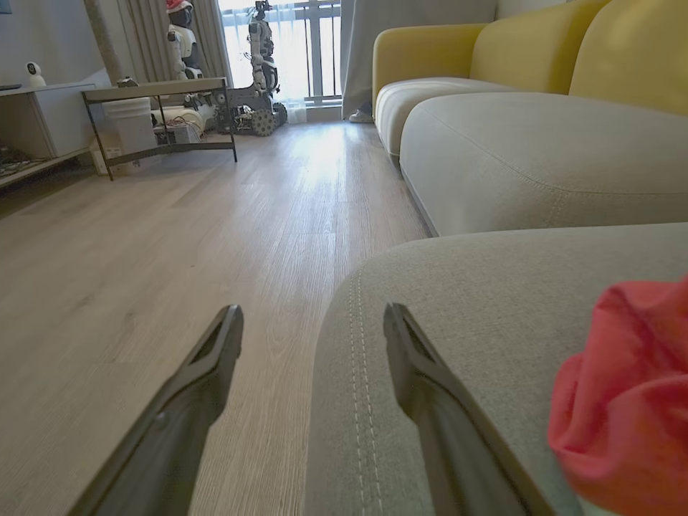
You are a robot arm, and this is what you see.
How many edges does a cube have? Twelve edges
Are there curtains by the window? Yes, curtains hang at the window at the far end of the room.
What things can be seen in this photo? There is a sofa, a piece of red fabric, a low table, a cabinet, curtains, a window, some robot-like machines and two gripper fingers.
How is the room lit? Daylight comes in through the window at the far end and reflects off the floor.
What is the depth value of the spot at (534, 56)? Tell me briefly. That's 1.57 m.
The spot at (149, 74) vs the yellow-backed sofa at (641, 58): is the first one farther from the camera? Answer yes or no. yes
